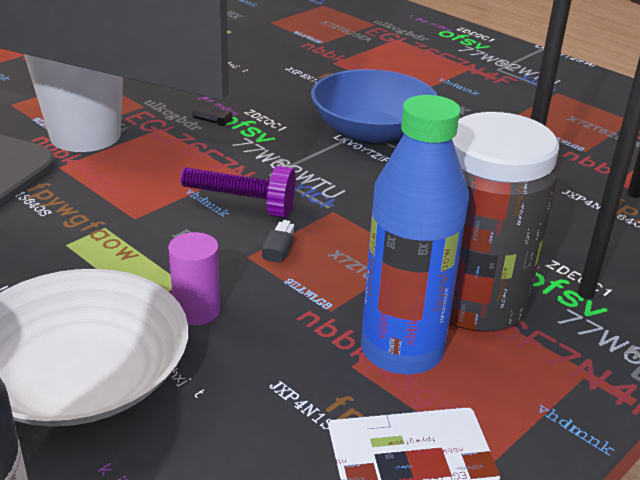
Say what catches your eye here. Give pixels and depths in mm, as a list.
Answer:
- bolt (248, 187): 665 mm
- plug (278, 242): 623 mm

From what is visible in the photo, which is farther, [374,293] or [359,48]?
[359,48]

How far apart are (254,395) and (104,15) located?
24.5 centimetres

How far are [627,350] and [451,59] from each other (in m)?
0.470

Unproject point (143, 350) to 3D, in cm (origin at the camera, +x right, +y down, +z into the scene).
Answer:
(-10.8, 6.8, 53.4)

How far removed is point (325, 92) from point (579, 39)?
2100 mm

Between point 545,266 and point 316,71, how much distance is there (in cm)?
37.2

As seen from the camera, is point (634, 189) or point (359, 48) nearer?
point (634, 189)

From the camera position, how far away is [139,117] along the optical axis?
2.633 feet

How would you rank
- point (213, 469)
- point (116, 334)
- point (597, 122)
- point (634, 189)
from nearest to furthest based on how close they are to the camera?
point (213, 469) < point (116, 334) < point (634, 189) < point (597, 122)

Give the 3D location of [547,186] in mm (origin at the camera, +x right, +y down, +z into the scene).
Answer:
(134, -31, 513)

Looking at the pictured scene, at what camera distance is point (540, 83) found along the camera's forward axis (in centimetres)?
57.7

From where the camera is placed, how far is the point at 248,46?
0.952 metres

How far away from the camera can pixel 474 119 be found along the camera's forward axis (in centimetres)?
53.8

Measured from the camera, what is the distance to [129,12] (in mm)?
518

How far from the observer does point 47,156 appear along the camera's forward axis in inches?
28.23

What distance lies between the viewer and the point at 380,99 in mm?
827

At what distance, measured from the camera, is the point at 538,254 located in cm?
54.9
